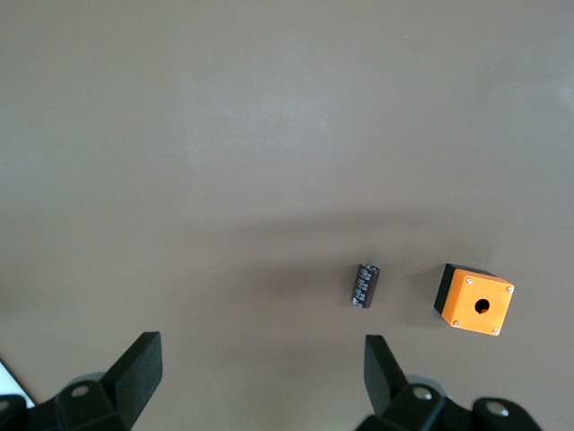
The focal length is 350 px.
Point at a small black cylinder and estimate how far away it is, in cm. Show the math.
Location: (368, 274)
Endpoints: (359, 306), (370, 265)
Span in pixels = √((370 - 359)² + (306 - 265)²) = 42 px
Actual span ≈ 6.3 cm
Depth = focal length × actual span / span in pixels = 350 × 6.3 / 42 = 52.5 cm
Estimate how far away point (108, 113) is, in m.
0.51
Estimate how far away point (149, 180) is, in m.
0.53
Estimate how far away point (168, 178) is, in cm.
52.6
